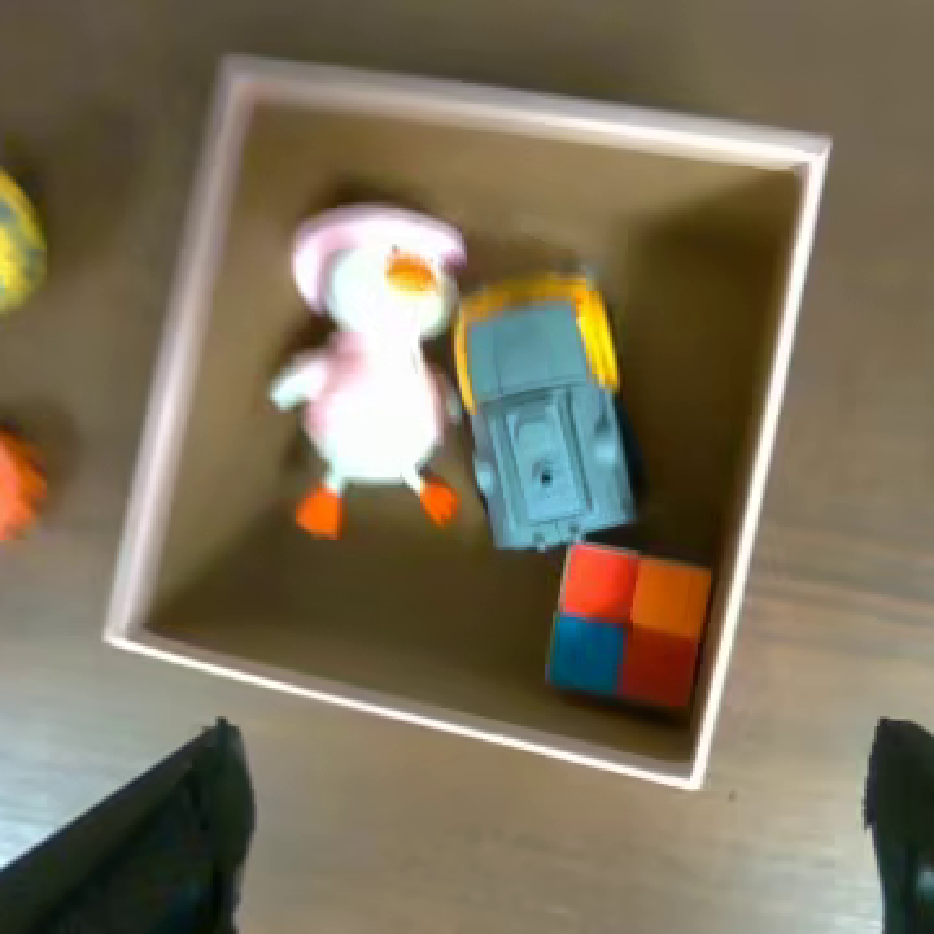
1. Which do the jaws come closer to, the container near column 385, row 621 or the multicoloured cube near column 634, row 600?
The multicoloured cube is nearer.
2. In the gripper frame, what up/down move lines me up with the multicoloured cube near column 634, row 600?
Move the gripper 9.1 cm down.
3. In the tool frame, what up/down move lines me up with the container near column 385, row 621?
You'd move 13.6 cm down.
